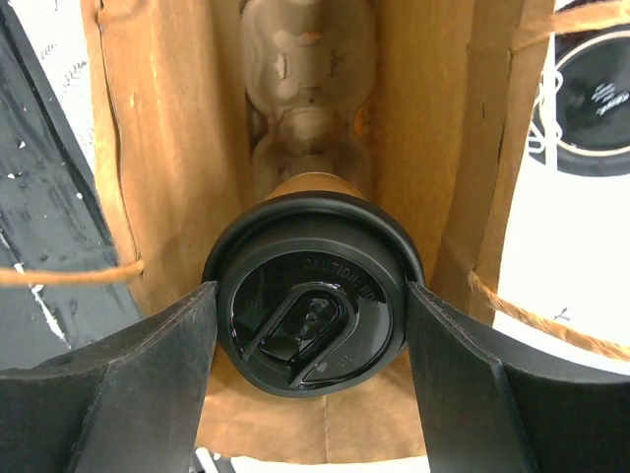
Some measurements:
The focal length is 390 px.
Prompt: Checking: how far is pixel 604,136 from pixel 602,323? (Unit: cm)
Response: Looks like 48.9 centimetres.

Prompt: What depth does the camera see pixel 467,386 at? (Unit: cm)
Response: 8.4 centimetres, roughly.

Prompt: How much deeper does pixel 293,223 sit in the image than pixel 152,406? (Unit: cm)
Response: Around 5.0 centimetres, I think.

Prompt: whats closer to the camera pixel 604,136 or pixel 602,323
Response: Pixel 604,136, I think.

